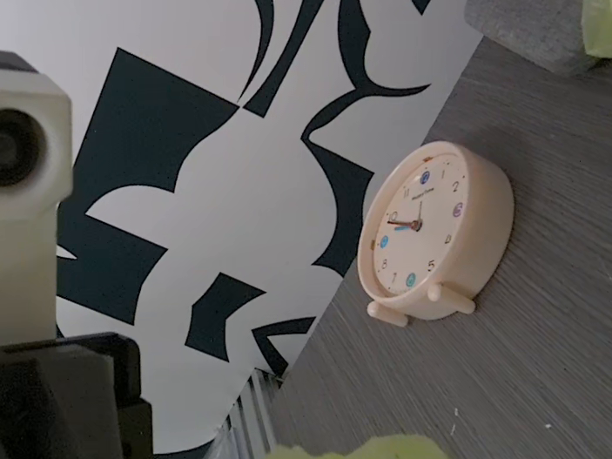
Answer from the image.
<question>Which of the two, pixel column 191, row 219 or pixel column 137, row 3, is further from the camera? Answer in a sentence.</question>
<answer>Pixel column 191, row 219 is further away.</answer>
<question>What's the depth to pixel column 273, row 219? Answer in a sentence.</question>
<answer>I'd estimate 650 mm.</answer>
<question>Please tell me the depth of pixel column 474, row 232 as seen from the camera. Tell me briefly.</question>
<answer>Approximately 434 mm.</answer>
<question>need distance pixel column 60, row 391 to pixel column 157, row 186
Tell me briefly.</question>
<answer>Somewhere around 484 mm.</answer>
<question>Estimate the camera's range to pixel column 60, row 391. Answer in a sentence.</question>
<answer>It's about 134 mm away.</answer>
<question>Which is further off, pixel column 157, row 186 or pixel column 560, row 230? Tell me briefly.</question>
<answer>Pixel column 157, row 186, by depth.</answer>
